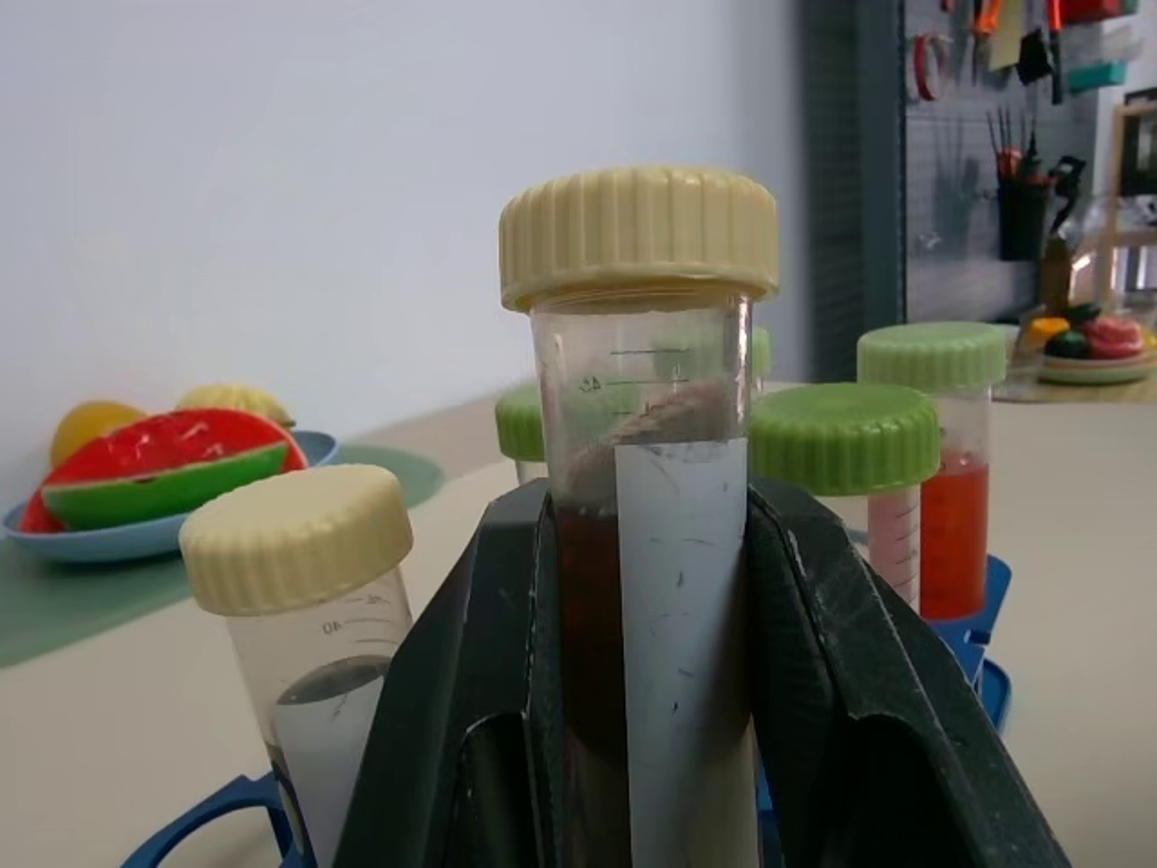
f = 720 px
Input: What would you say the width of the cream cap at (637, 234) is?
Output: The cream cap at (637, 234) is approximately 1.3 cm in width.
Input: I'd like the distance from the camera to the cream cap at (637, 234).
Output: Measured from the camera, the cream cap at (637, 234) is 7.2 cm away.
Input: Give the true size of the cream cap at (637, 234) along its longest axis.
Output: Based on the photo, the length of the cream cap at (637, 234) is estimated at 3.1 cm.
